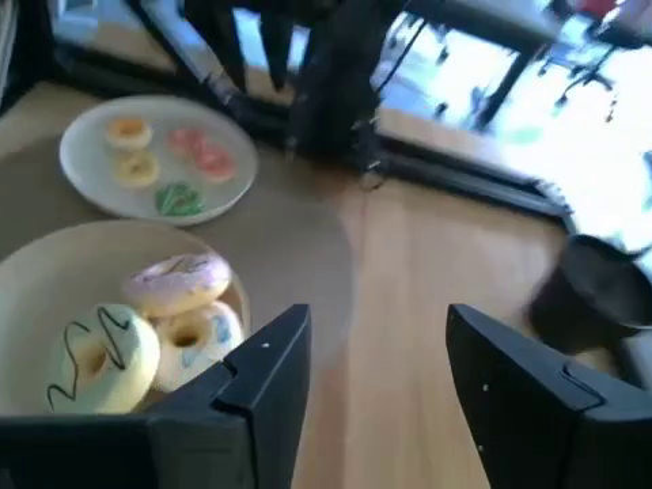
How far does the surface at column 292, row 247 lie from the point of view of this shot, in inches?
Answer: 18.8 inches
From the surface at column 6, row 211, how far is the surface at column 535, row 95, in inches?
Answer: 135.2 inches
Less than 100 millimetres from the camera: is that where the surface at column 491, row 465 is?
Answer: yes
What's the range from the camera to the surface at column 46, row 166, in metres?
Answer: 0.459 metres
